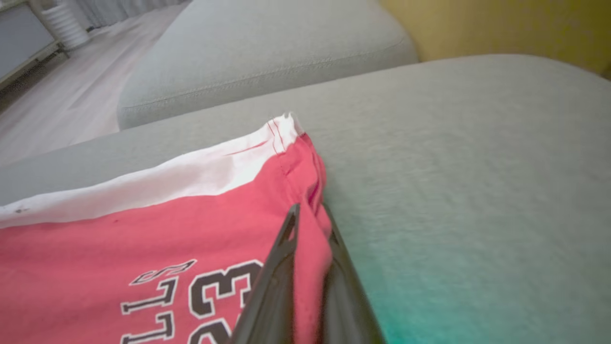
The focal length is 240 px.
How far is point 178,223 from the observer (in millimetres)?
127

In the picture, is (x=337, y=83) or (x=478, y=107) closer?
(x=478, y=107)

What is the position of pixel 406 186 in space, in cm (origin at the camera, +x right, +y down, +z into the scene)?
(6.1, -0.3, 14.1)

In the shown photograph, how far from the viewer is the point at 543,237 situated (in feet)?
0.366

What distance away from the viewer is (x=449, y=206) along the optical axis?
129 millimetres

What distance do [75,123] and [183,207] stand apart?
5.178ft

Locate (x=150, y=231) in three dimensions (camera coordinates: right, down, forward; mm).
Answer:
(-84, 22, 126)

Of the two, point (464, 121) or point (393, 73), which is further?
point (393, 73)

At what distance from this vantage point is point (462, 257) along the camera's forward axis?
0.365ft

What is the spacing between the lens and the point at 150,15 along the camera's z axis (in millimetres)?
2508

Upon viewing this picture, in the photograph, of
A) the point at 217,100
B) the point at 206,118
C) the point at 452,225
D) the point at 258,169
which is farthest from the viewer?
the point at 217,100

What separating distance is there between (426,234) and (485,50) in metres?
0.372

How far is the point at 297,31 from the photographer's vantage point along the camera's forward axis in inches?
15.82

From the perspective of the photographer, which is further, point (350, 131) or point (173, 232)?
point (350, 131)

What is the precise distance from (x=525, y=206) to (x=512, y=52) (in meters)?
0.340

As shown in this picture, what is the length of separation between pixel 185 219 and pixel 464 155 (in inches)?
6.87

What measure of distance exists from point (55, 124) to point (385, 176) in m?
1.802

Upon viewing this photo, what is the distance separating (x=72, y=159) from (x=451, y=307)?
1.091 ft

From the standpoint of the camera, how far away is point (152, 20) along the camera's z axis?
2301mm

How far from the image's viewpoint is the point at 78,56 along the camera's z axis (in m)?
2.033

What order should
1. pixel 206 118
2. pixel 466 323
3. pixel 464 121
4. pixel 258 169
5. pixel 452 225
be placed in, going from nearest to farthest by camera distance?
pixel 466 323 → pixel 452 225 → pixel 258 169 → pixel 464 121 → pixel 206 118

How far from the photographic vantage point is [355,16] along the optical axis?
0.421 metres

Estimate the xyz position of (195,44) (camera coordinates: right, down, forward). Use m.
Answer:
(-0.208, -0.277, 0.439)
